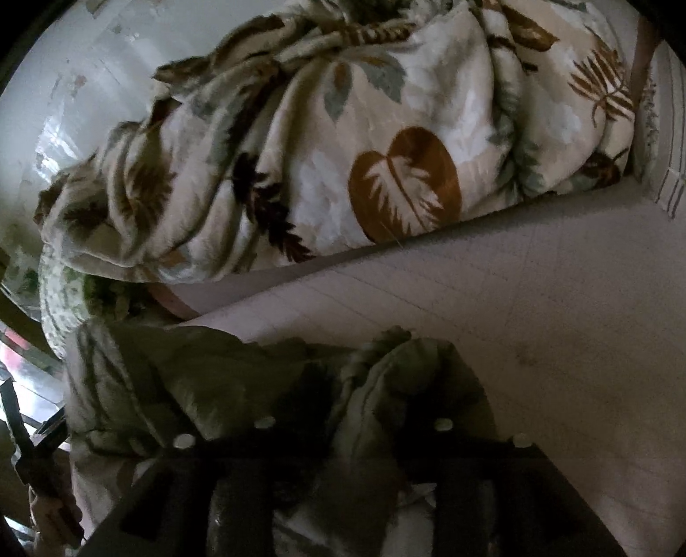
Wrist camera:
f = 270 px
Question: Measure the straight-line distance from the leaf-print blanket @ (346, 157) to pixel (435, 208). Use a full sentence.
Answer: The straight-line distance between the leaf-print blanket @ (346, 157) and pixel (435, 208) is 9.8 cm.

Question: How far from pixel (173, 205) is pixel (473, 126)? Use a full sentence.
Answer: The real-world distance between pixel (473, 126) and pixel (173, 205) is approximately 33.4 cm.

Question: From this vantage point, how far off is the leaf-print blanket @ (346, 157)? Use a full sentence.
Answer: From the viewpoint of this photo, the leaf-print blanket @ (346, 157) is 24.3 cm away.

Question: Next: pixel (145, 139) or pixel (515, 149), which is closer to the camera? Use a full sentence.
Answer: Between pixel (145, 139) and pixel (515, 149), the one more in the foreground is pixel (515, 149).

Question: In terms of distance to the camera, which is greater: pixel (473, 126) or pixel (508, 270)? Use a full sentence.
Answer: From the camera's viewpoint, the farther of pixel (473, 126) and pixel (508, 270) is pixel (508, 270).

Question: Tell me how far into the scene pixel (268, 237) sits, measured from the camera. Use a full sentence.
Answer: The range from the camera to pixel (268, 237) is 29.7 cm.

